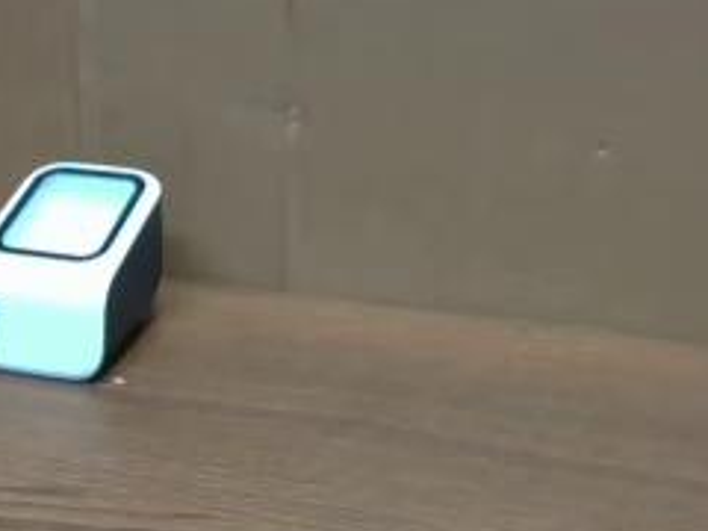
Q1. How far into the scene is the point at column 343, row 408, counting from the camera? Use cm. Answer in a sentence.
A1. The depth of the point at column 343, row 408 is 51.2cm.

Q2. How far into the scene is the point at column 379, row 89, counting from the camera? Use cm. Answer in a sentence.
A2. The depth of the point at column 379, row 89 is 59.9cm.

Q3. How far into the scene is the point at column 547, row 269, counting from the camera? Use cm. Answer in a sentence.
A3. The depth of the point at column 547, row 269 is 61.7cm.

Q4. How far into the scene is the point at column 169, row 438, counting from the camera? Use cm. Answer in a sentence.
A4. The depth of the point at column 169, row 438 is 47.4cm.

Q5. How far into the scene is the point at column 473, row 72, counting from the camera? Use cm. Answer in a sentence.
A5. The depth of the point at column 473, row 72 is 58.4cm.

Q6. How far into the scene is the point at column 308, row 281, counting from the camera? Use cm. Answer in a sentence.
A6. The depth of the point at column 308, row 281 is 65.3cm.

